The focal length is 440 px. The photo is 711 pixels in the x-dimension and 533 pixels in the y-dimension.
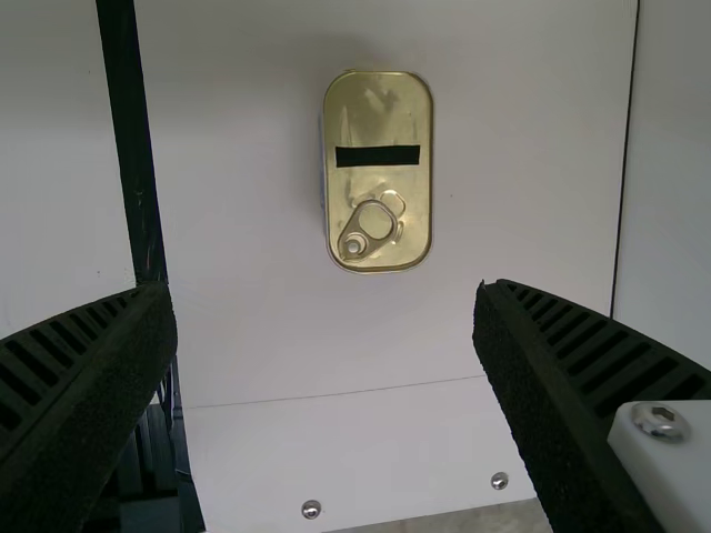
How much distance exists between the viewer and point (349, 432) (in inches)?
11.68

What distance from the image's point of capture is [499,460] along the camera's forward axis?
323 mm

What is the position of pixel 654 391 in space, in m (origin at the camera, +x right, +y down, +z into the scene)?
(0.049, 0.021, 0.072)

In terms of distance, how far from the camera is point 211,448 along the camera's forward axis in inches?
11.08

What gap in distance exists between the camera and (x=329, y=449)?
296 mm

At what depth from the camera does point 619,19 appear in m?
0.275

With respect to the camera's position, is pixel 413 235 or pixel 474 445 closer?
pixel 413 235

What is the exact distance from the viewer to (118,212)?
0.804ft

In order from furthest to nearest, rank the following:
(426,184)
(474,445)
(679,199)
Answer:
1. (474,445)
2. (679,199)
3. (426,184)

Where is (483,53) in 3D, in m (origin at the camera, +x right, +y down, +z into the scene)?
(0.078, -0.129, 0.264)

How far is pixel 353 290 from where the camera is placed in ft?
0.912

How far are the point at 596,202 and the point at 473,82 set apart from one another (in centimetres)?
11.9

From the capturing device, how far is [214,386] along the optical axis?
274 millimetres

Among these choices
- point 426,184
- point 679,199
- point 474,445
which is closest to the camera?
point 426,184

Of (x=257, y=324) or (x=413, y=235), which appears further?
(x=257, y=324)

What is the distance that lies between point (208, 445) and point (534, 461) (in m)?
0.253

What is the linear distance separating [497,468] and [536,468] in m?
0.280

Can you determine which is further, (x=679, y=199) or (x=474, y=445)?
(x=474, y=445)

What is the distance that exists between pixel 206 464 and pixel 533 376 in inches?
10.46

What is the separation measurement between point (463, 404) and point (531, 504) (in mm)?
110

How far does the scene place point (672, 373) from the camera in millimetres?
75

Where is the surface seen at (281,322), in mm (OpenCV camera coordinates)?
(-47, 35, 274)

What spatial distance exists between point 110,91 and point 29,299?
126 mm
